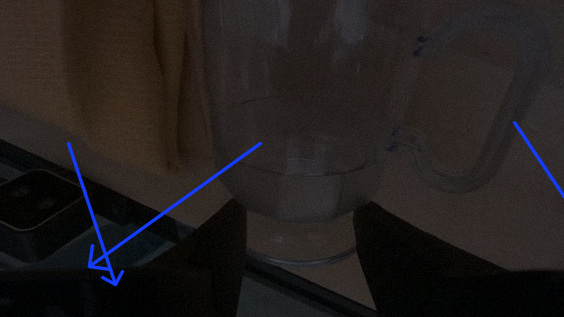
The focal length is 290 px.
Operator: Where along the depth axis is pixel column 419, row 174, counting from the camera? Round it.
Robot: It's 14 centimetres away.
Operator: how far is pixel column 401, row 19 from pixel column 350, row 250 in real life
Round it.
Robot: Roughly 12 centimetres in a straight line.
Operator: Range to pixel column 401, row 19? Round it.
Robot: 12 centimetres from the camera.
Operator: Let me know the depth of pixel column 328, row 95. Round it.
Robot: About 13 centimetres from the camera.
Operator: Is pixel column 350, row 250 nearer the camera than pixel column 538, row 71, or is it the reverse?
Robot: Pixel column 538, row 71 is in front.
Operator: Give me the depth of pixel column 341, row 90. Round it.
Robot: Pixel column 341, row 90 sits about 13 centimetres away.
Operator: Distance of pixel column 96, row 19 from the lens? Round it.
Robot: Close to 11 centimetres.
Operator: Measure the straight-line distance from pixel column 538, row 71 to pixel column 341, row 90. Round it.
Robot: Roughly 8 centimetres.
